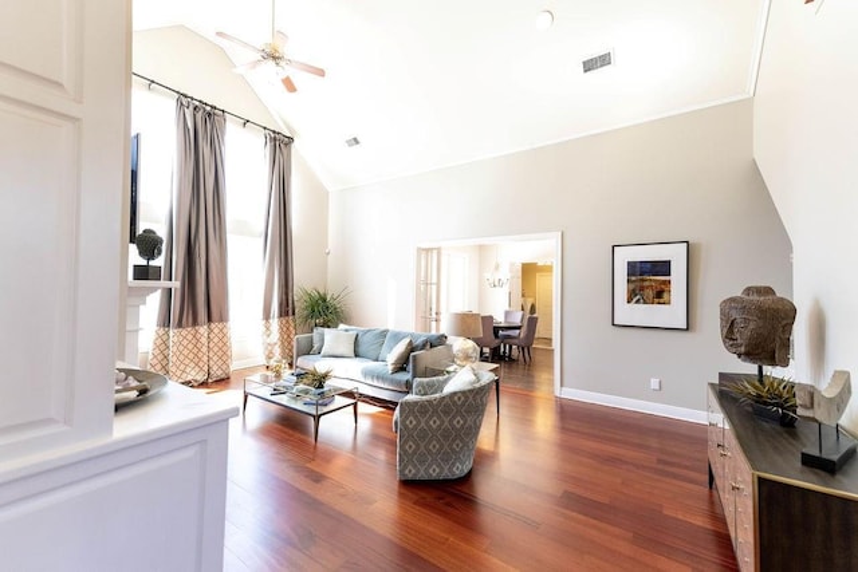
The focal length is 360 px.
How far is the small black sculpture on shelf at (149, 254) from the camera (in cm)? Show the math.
Edge pixels: (149, 228), (146, 280)
Actual span ≈ 33.8 cm
Span in pixels = √((149 - 146)² + (280 - 228)²) = 52 px
Depth = focal length · actual span / span in pixels = 360 · 33.8 / 52 = 234.0 cm
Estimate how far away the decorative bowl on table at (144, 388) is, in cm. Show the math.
Edge pixels: (117, 385), (166, 385)
Actual span ≈ 15.3 cm
Span in pixels = 166 - 117 = 49 px
Depth = focal length · actual span / span in pixels = 360 · 15.3 / 49 = 112.4 cm
